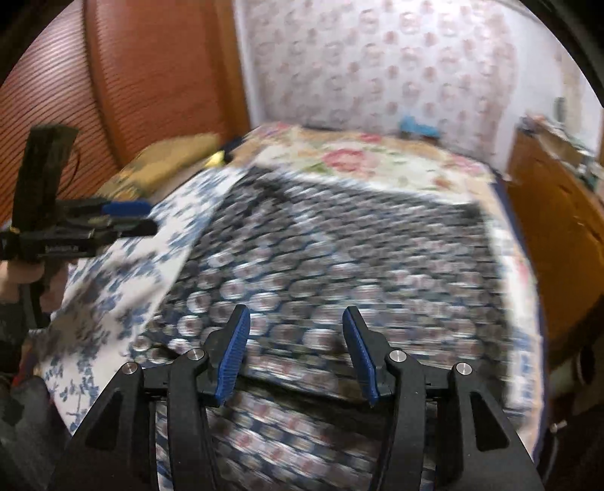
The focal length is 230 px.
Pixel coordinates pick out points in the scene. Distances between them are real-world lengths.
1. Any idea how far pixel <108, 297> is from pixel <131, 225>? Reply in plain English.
Close to 14.0 cm.
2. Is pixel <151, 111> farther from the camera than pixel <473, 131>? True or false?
False.
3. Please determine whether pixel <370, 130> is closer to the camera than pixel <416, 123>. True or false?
False.
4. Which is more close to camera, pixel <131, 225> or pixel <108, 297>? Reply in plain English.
Pretty sure it's pixel <131, 225>.
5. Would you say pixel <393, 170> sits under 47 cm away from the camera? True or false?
False.
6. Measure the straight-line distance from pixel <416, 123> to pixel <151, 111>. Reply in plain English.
Straight line: 180.6 cm.
